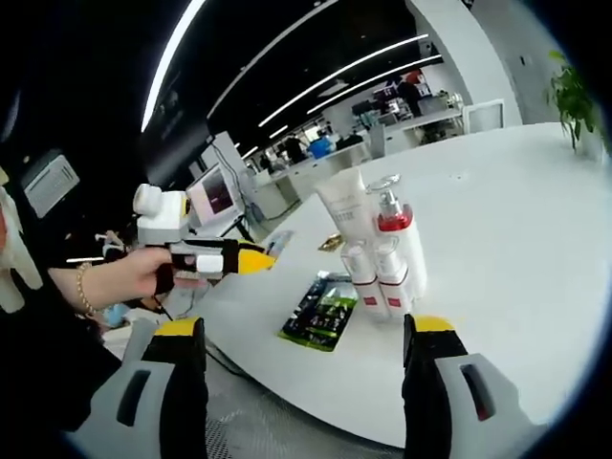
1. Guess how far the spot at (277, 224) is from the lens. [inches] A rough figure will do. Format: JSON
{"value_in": 143}
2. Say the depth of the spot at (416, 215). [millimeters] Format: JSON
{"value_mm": 409}
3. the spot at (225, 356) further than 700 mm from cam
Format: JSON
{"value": false}
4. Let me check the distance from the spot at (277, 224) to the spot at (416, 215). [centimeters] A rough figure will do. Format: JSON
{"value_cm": 329}
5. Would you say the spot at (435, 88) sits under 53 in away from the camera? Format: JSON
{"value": false}
